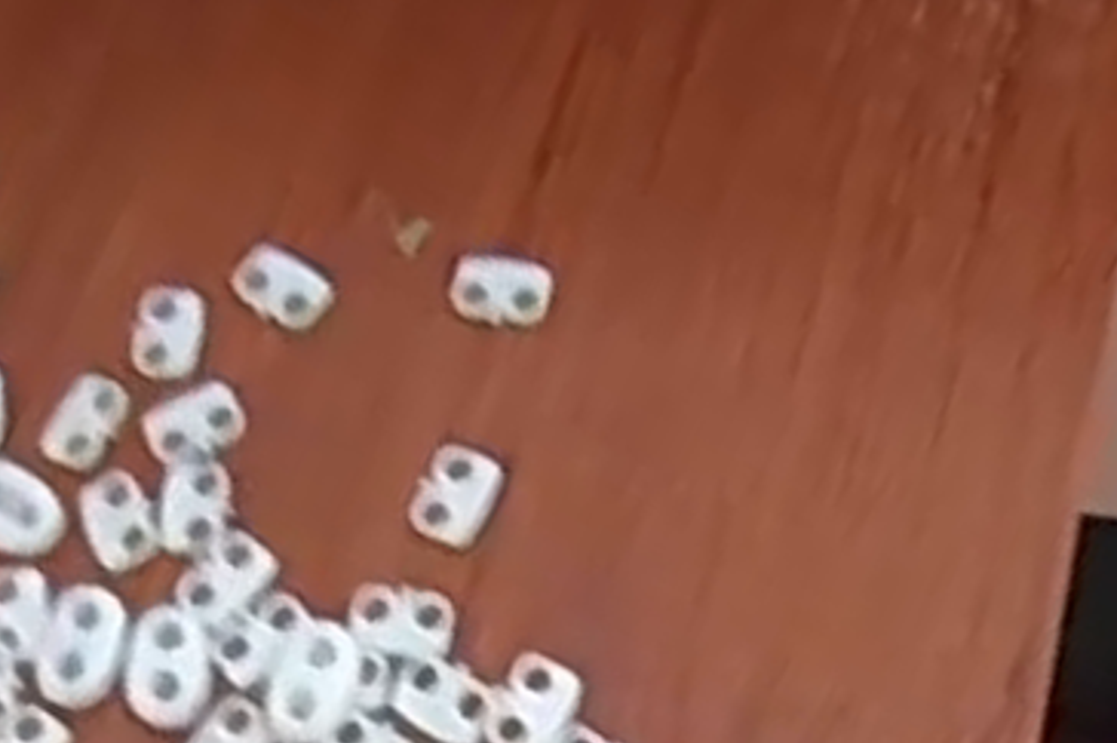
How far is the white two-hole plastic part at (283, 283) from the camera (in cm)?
43.1
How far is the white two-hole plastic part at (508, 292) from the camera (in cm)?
42.5
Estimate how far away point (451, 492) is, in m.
0.404
